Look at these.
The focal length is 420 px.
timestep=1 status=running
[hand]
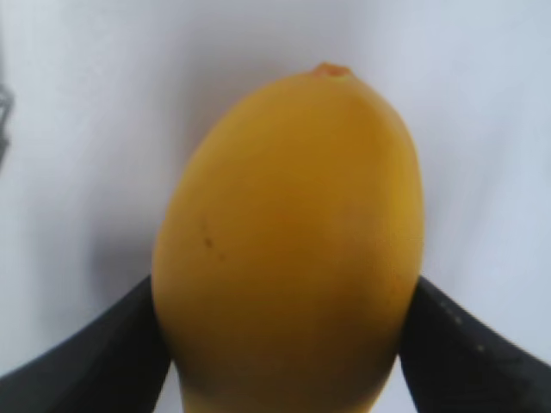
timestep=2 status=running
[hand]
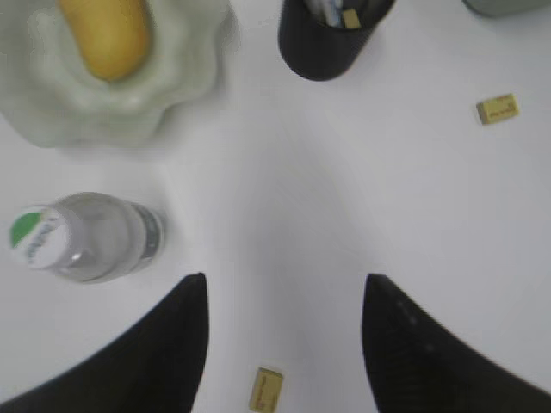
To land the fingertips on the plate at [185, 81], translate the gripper 0.079 m to the left, 0.034 m up and 0.259 m forward.
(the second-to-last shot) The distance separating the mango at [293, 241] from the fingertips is 0.047 m.
